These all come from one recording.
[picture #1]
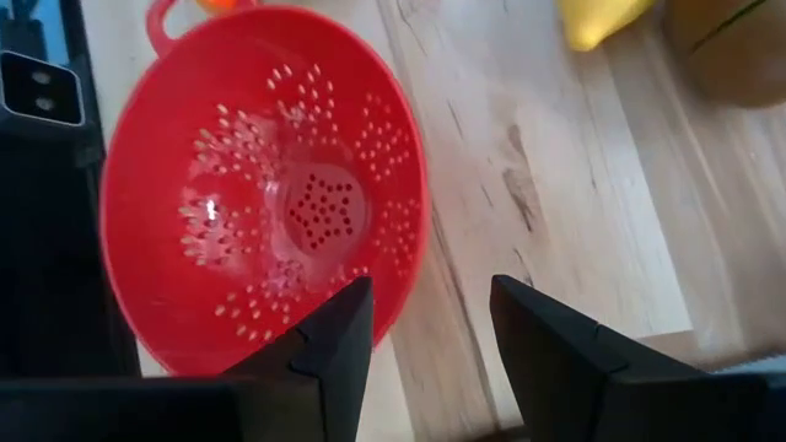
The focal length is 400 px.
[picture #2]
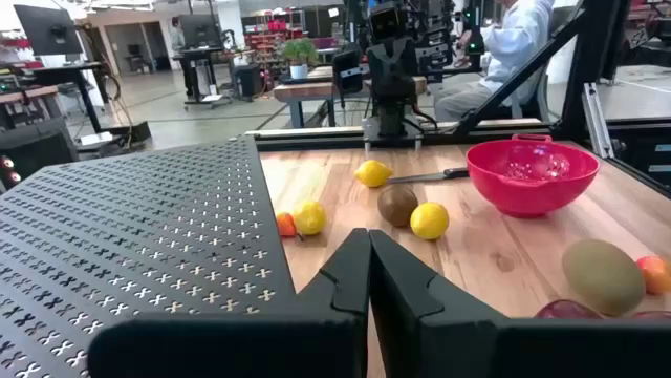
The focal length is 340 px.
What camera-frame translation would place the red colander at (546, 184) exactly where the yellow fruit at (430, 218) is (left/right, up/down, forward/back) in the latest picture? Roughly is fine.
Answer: 12 cm to the left, 4 cm down, 2 cm forward.
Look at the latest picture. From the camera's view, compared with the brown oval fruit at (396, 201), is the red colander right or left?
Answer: Right.
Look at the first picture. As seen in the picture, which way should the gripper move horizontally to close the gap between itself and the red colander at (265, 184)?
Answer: Left.
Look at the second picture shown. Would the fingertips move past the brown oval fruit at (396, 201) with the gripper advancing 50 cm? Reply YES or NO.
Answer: YES.
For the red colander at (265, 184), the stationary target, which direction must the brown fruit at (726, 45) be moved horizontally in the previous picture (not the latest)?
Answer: Left.
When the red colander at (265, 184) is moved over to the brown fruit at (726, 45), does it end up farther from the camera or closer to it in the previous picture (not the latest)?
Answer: Closer.
